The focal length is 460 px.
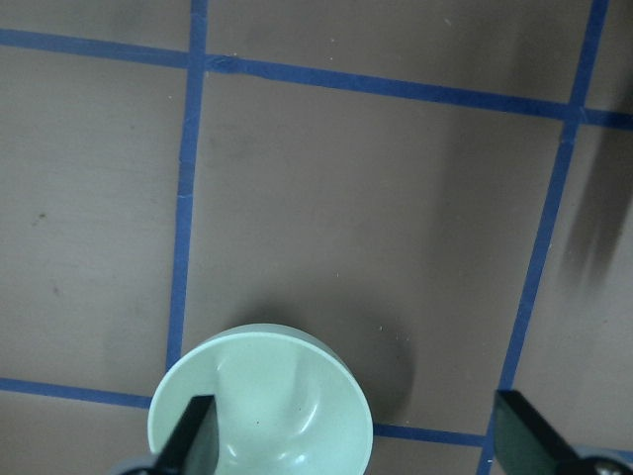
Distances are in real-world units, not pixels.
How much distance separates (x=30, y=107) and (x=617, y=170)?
376 millimetres

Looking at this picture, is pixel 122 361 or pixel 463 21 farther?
pixel 122 361

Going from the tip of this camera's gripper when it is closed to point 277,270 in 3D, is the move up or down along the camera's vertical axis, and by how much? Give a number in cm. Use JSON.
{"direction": "up", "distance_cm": 3.5}

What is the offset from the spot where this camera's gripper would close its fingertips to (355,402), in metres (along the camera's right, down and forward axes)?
(0.011, 0.043, 0.120)

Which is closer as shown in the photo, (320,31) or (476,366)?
(320,31)

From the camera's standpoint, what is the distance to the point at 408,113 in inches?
11.34

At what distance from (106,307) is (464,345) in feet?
0.824

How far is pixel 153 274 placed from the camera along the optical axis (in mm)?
313

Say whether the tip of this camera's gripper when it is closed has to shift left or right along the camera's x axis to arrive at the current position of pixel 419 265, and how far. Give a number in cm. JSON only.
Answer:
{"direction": "right", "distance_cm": 5.7}

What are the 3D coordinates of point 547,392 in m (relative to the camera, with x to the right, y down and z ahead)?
(0.165, 0.112, 0.331)

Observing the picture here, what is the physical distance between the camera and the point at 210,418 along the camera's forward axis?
0.449 feet

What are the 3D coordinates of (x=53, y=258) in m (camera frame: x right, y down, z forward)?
(-0.179, 0.014, 0.311)

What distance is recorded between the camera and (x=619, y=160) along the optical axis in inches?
11.56

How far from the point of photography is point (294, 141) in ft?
0.959

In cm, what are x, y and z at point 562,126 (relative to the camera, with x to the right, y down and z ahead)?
(15.3, -7.0, 28.9)

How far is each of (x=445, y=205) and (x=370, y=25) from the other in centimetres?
12.1

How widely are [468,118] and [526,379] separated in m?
0.189

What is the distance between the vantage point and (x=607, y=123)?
0.288 meters

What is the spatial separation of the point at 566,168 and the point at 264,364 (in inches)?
9.42

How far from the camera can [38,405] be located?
337 millimetres

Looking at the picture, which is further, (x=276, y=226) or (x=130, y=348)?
(x=130, y=348)

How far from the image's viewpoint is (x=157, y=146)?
11.57 inches

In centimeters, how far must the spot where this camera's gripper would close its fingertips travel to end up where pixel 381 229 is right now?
16.1

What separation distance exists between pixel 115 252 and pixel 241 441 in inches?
6.29

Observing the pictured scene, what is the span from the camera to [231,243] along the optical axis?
30.8 centimetres
